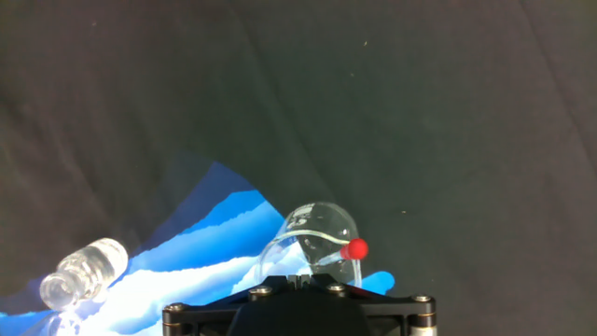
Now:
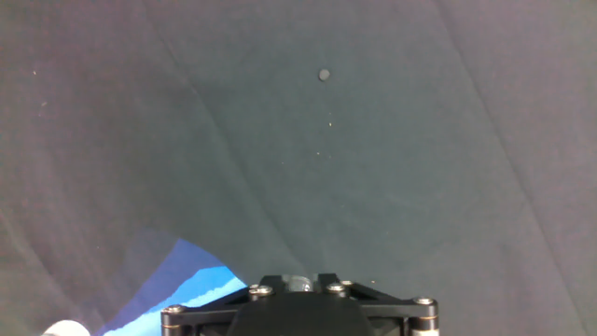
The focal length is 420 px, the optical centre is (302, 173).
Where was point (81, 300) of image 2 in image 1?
[120, 218]
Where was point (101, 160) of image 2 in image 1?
[142, 80]
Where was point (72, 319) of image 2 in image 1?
[111, 237]
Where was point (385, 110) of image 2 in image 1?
[422, 29]
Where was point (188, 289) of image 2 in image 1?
[221, 212]
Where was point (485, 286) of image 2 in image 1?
[525, 222]
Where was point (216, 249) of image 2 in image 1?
[248, 173]
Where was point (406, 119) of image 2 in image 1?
[444, 39]
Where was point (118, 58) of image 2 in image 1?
out of view
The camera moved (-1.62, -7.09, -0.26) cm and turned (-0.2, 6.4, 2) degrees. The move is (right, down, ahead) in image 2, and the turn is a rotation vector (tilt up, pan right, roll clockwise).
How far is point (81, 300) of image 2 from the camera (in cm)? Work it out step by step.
Match in image 1: (120, 218)
Lens distortion: small
Without the rotation = (120, 218) rotated by (0.2, -6.4, -2) degrees = (63, 227)
Parallax in y = 227 − 300 = -73 px
Pixels from centre = 227 − 173 = 54 px
Depth = (focal length × move down − pixels from centre × move ahead) ÷ parallax = (420 × (-7.09) − 54 × (-0.26)) ÷ (-73) = (-2977.8 − (-14.04)) ÷ (-73) = -2963.76 ÷ (-73) = 40.6 cm
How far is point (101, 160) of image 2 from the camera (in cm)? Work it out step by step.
Match in image 1: (142, 80)
Lens distortion: small
Without the rotation = (142, 80) rotated by (0.2, -6.4, -2) degrees = (82, 80)
Parallax in y = 80 − 160 = -80 px
Pixels from centre = 80 − 173 = -93 px
Depth = (focal length × move down − pixels from centre × move ahead) ÷ parallax = (420 × (-7.09) − (-93) × (-0.26)) ÷ (-80) = (-2977.8 − 24.18) ÷ (-80) = -3001.98 ÷ (-80) = 37.5 cm
